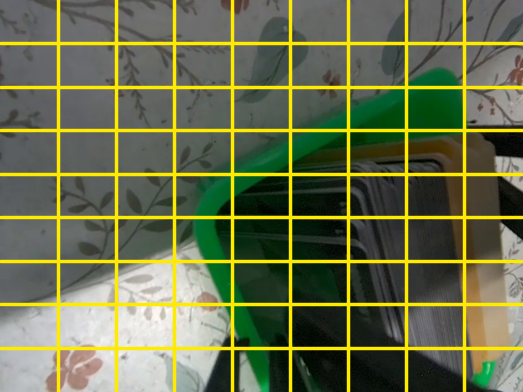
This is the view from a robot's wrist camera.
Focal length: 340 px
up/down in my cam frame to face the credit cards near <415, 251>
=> up
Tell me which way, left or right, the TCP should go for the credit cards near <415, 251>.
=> right
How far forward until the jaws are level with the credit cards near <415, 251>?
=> 0.017 m
